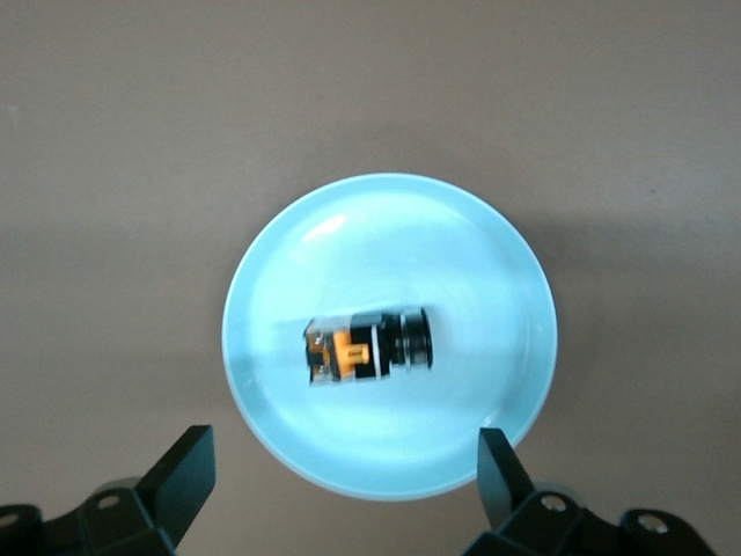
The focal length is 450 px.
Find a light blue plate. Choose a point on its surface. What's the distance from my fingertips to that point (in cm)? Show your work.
Where the fingertips would meet: at (346, 452), depth ≈ 16.4 cm
Light blue plate: at (374, 242), depth ≈ 25.4 cm
Forward = object depth − fingertip depth = 25.4 − 16.4 = 9.0 cm
Right of the fingertips ≈ 1.0 cm
Down from the fingertips ≈ -8.5 cm
Straight-line distance = √(forward² + right² + down²) = √(9.0² + 1.0² + (-8.5)²) = 12.4 cm
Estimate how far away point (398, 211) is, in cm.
24.8
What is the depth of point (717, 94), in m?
0.243
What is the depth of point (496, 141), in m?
0.250
